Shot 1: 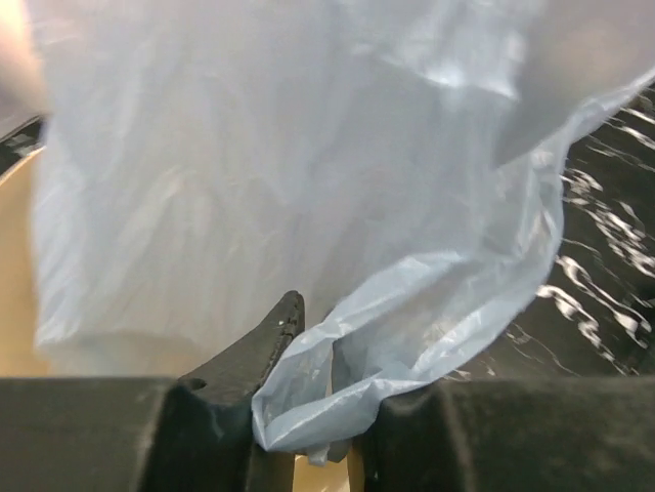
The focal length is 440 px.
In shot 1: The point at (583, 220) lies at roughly 50 cm from the camera.
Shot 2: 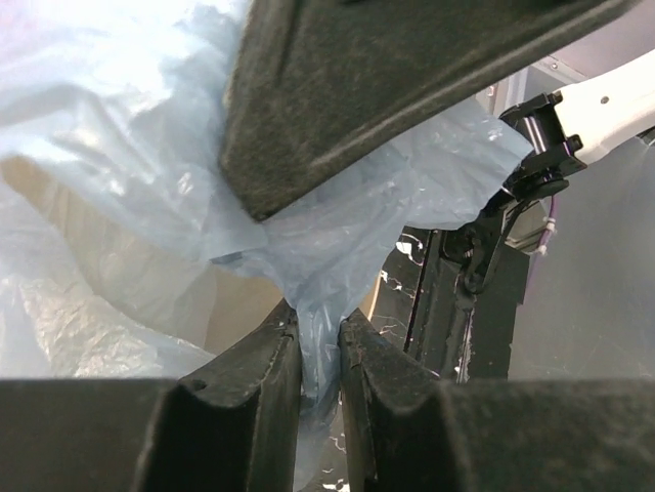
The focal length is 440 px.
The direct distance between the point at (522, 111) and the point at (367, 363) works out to 39 cm.
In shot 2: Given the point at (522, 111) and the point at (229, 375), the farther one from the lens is the point at (522, 111).
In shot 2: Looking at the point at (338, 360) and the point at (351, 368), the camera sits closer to the point at (351, 368).
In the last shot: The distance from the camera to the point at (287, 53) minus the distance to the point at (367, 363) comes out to -2 cm.
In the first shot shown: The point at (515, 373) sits 43 cm from the camera.
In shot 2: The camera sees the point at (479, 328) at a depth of 48 cm.
